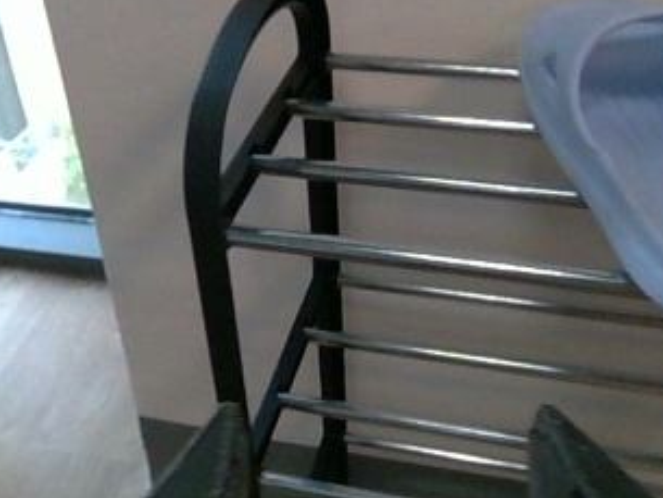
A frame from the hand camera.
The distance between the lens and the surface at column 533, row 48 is 17 in.
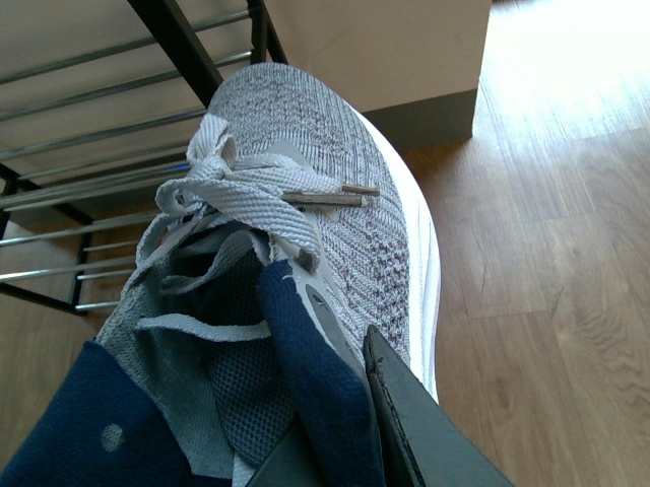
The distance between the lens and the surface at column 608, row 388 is 20 in.
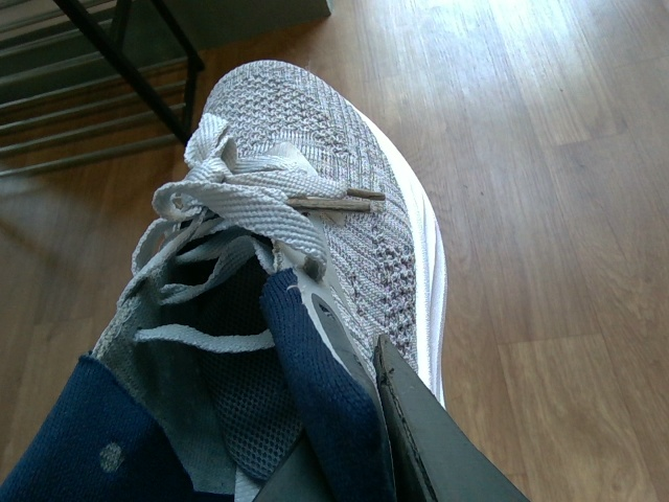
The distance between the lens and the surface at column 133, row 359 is 4 in.
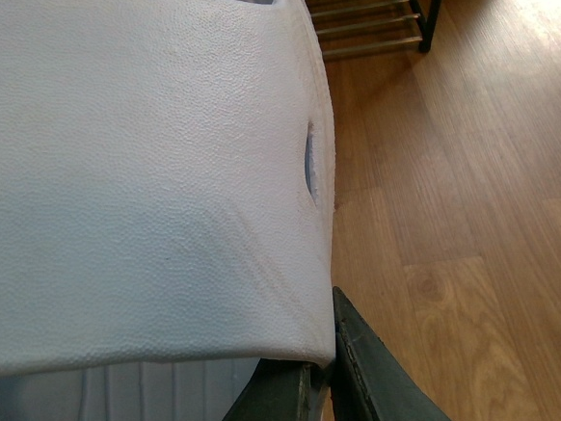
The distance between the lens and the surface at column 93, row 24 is 3 in.
